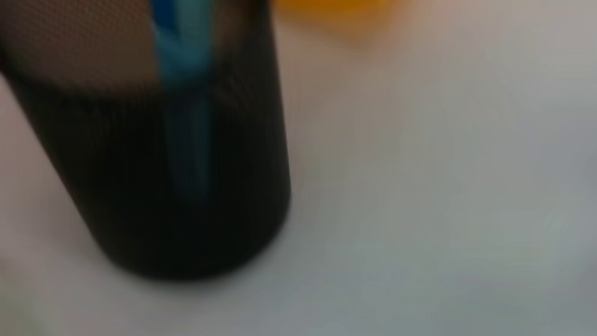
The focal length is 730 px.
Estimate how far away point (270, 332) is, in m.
0.27
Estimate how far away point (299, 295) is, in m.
0.28
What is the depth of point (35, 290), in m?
0.28
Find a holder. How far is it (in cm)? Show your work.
Location: (155, 145)
Endpoints: (29, 122), (284, 122)
Apparent size = 284 - 29 = 255 px
Real size: about 7.6 cm
Depth = focal length * real size / apparent size = 730 * 7.6 / 255 = 21.8 cm
